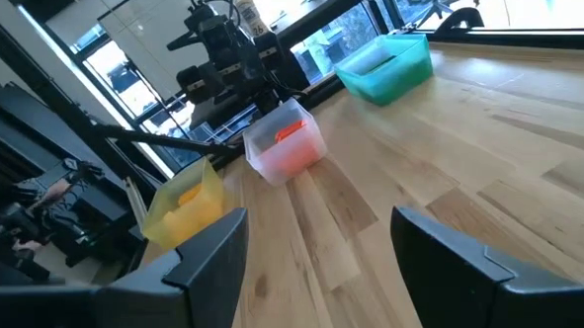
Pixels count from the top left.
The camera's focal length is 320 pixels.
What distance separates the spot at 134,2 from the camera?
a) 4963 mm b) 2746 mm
b) 2746 mm
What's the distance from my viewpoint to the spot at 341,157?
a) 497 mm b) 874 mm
a) 497 mm
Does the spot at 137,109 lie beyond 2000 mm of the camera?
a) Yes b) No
a) Yes
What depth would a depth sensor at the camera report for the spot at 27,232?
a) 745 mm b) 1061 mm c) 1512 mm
a) 745 mm
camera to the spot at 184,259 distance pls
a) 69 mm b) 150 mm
a) 69 mm
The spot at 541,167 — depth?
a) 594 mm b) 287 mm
b) 287 mm
